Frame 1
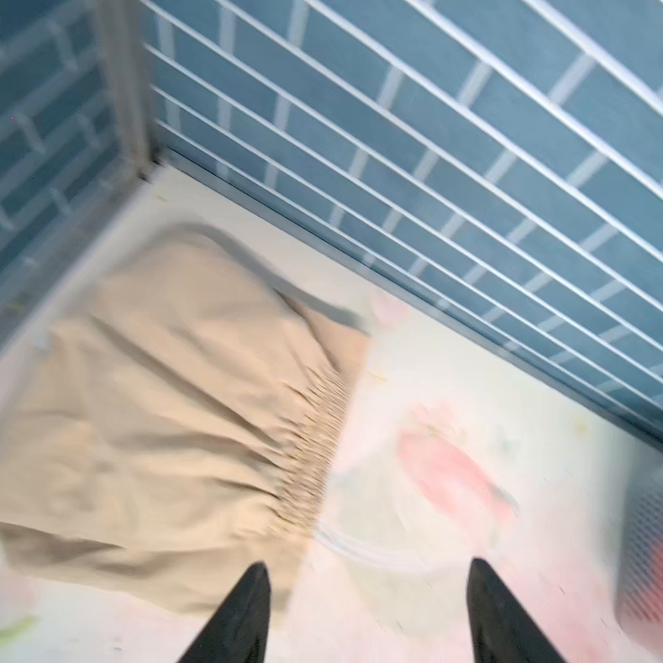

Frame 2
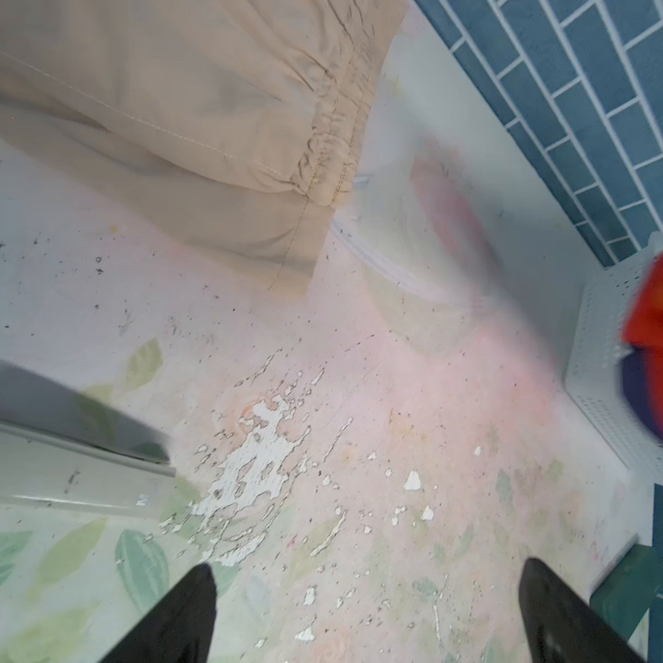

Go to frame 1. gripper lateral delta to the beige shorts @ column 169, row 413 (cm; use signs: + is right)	-18.6
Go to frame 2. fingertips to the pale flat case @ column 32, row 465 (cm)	15.9
